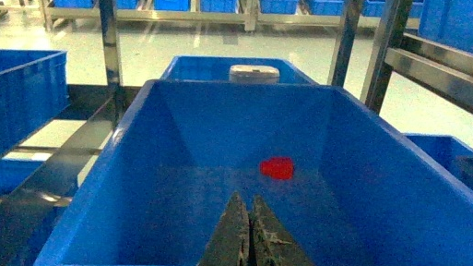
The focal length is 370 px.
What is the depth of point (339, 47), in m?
1.045
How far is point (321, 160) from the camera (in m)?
0.718
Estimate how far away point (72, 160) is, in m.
0.742
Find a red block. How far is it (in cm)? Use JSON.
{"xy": [277, 166], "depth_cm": 68.9}
